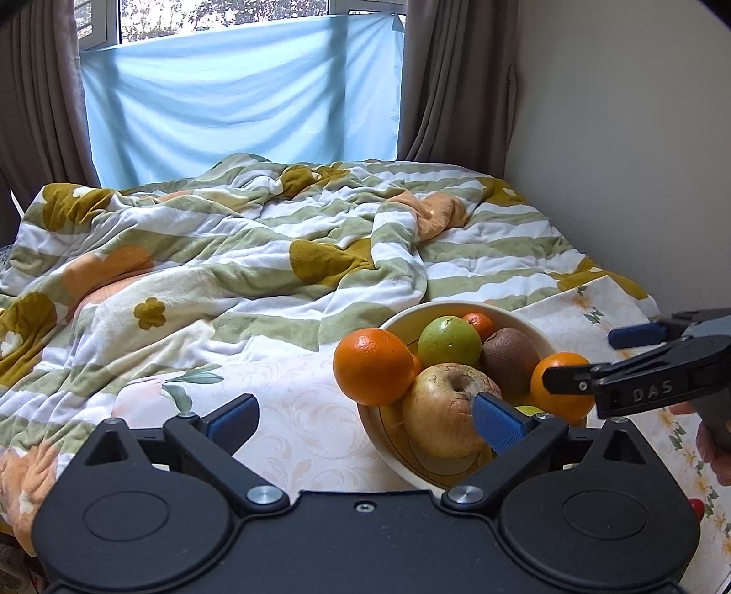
In the photo, is the orange at (374, 370) further right or further left than the kiwi? Left.
Is the width of the orange at (374, 370) over 3 cm? Yes or no? Yes.
